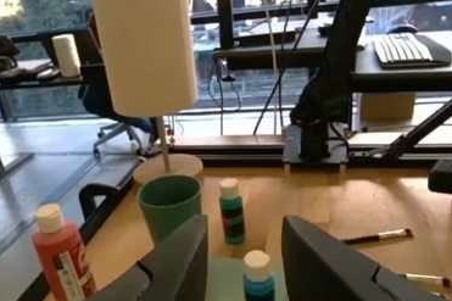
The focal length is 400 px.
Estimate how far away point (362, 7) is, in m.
0.599
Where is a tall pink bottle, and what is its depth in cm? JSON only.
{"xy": [59, 244], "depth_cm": 42.8}
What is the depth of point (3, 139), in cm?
377.9
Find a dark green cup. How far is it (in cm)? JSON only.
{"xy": [172, 188], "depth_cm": 55.8}
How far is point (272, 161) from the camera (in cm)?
81.9
